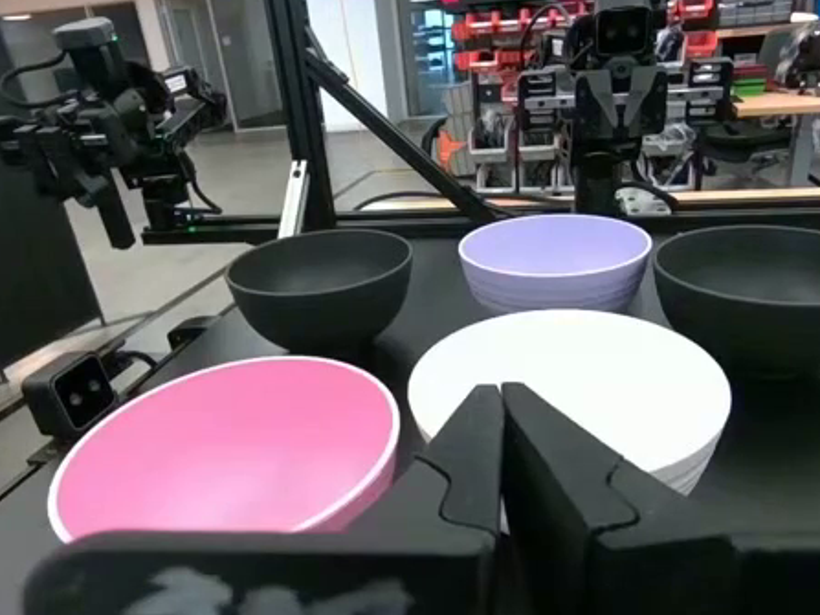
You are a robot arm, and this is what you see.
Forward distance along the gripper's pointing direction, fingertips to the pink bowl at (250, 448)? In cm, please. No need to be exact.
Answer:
19 centimeters in the pointing direction.
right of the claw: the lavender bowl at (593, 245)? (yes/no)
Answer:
Yes
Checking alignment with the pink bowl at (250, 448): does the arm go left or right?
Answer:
Left, as far as I can tell.
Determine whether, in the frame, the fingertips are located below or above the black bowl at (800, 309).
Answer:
In the frame, the fingertips are below the black bowl at (800, 309).
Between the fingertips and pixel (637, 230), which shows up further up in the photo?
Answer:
Pixel (637, 230) is further up in the photo.
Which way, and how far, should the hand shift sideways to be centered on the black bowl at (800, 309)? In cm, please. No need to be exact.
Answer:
I'd say 19 centimeters to the right.
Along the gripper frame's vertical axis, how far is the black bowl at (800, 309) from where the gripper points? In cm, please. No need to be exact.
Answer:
You'd move 6 centimeters down.
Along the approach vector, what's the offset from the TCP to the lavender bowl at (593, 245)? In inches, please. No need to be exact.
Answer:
About 16 inches, forward only.
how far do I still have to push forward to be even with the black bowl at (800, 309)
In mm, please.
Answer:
It's 212 millimeters.
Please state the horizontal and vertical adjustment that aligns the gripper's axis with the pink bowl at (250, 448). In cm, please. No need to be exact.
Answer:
Move the gripper 12 centimeters to the left and 14 centimeters down.
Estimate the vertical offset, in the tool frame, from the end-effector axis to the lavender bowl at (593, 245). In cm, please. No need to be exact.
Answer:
The gripper should go 7 centimeters down.
